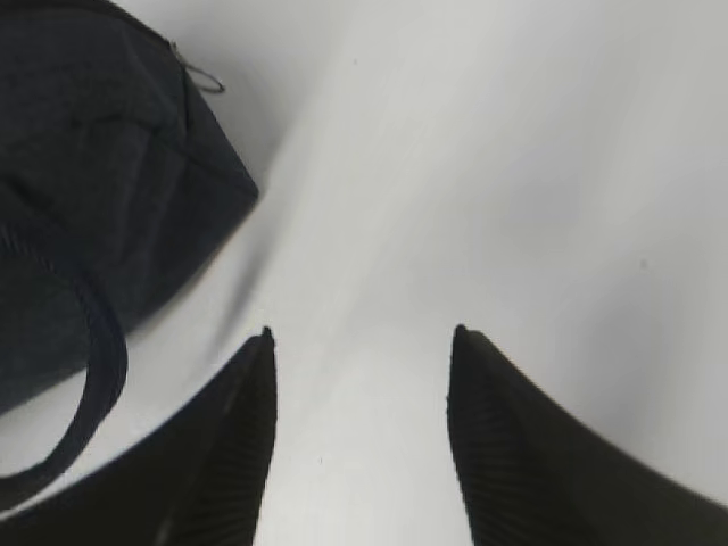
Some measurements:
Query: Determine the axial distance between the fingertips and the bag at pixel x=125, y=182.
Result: 0.123 m.
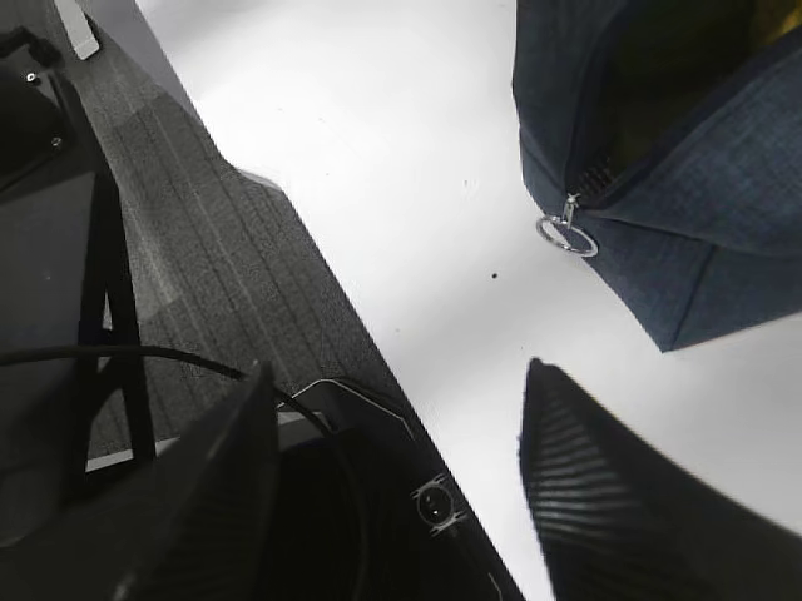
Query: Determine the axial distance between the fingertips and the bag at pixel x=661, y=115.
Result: 0.223 m.
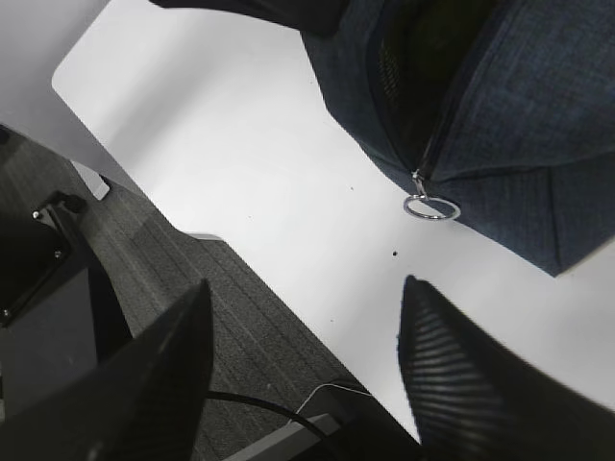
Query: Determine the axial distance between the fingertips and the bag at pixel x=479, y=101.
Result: 0.061 m.
